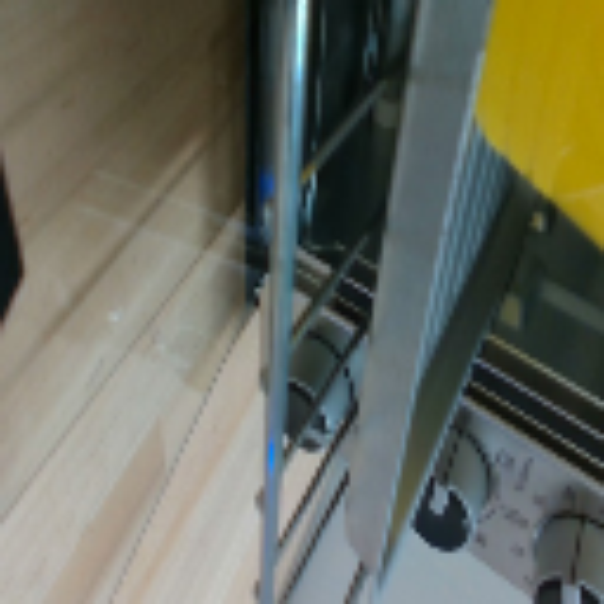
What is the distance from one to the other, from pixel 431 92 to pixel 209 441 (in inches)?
10.35

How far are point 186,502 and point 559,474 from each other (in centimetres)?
19.2

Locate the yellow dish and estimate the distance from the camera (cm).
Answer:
(549, 120), 11.3 cm

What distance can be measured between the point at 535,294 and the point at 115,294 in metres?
0.187

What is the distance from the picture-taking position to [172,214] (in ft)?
0.754

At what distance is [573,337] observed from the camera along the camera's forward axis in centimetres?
26.3

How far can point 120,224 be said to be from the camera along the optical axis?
0.668ft

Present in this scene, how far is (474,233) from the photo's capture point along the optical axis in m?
0.222

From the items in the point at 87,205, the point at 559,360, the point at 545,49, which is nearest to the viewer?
the point at 545,49

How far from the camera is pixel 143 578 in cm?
30.2

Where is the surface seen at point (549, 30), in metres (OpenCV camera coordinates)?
(0.042, -0.034, 0.100)

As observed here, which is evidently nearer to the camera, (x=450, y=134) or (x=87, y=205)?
(x=450, y=134)

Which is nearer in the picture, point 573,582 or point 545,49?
point 545,49

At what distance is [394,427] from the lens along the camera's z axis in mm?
137

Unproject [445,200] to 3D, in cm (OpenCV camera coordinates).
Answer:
(2.6, -1.3, 10.5)

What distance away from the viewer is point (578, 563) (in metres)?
0.237

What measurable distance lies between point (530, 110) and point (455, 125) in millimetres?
26

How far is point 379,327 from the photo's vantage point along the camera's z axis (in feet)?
0.421
